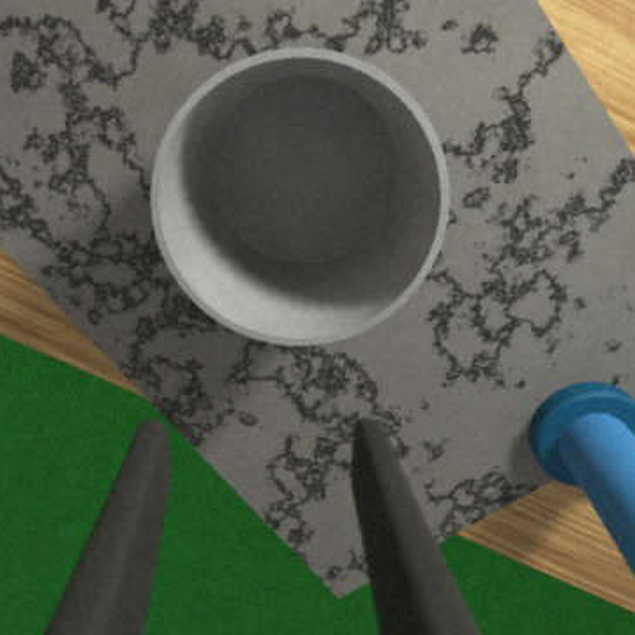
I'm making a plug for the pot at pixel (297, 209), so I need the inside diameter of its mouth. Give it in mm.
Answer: 152
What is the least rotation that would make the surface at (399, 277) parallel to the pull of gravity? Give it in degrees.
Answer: 3
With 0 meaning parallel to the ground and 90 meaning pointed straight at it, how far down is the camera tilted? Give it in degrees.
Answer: 69
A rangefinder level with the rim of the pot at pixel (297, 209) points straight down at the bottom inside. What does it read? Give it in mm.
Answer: 129
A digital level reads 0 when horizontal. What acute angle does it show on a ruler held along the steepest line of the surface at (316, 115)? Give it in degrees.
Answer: 0
